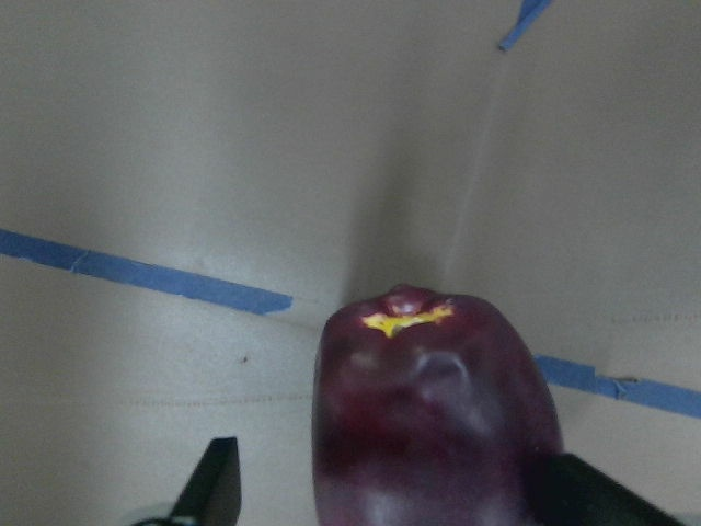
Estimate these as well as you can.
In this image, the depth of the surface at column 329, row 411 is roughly 5.4 in.
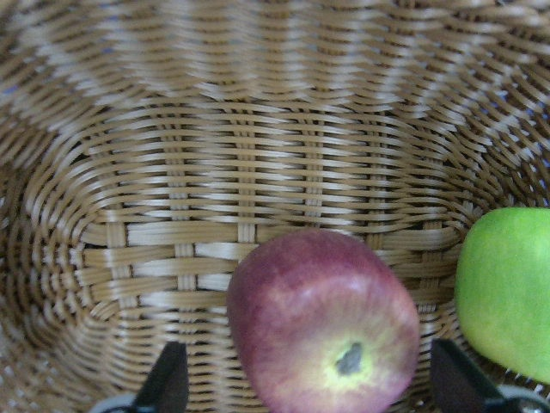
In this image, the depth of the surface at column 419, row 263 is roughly 8.5 in.
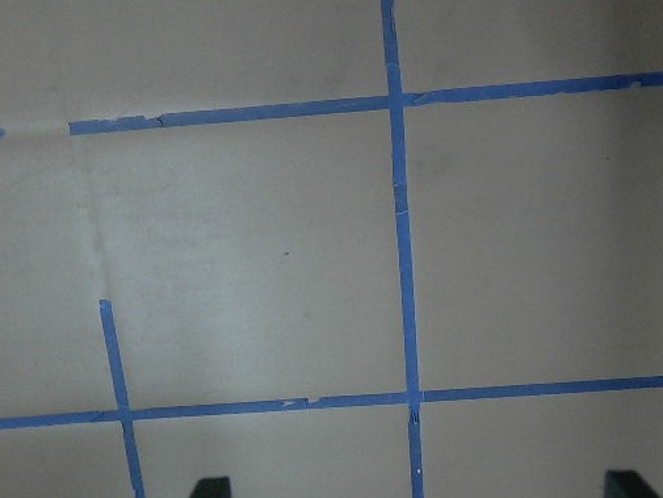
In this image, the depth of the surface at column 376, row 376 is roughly 19.7 in.
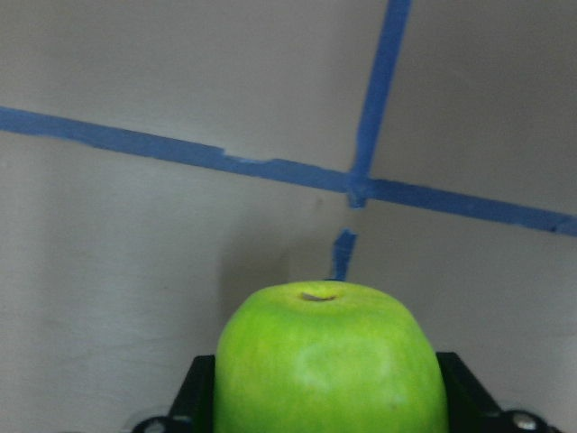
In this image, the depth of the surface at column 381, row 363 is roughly 5.3 in.
